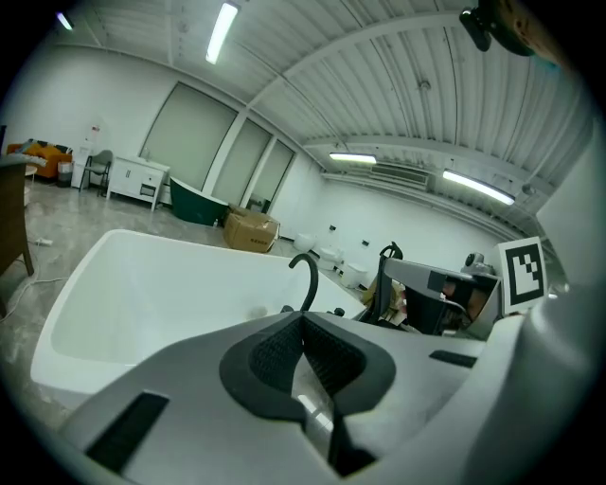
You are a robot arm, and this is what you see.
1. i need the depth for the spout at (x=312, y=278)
~0.40 m
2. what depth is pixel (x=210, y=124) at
~2.32 m
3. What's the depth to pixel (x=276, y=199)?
~4.14 m
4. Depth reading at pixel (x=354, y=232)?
~3.95 m
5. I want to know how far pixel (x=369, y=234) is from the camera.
~3.66 m
